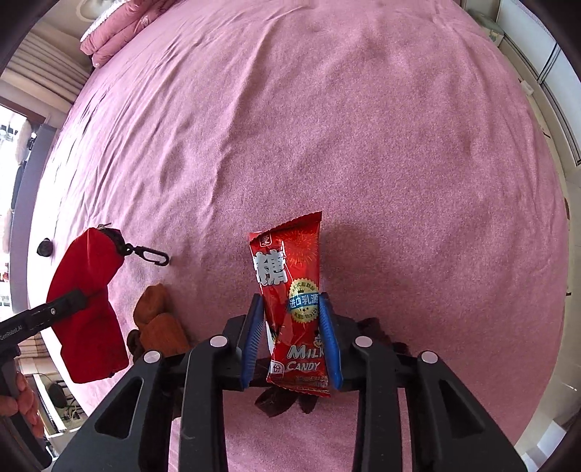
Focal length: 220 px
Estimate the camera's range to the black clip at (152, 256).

The black clip at (152, 256) sits about 7.8 in away.

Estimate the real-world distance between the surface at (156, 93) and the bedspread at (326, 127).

roughly 11.7 in

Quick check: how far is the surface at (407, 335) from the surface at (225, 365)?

I'd say 4.6 in.

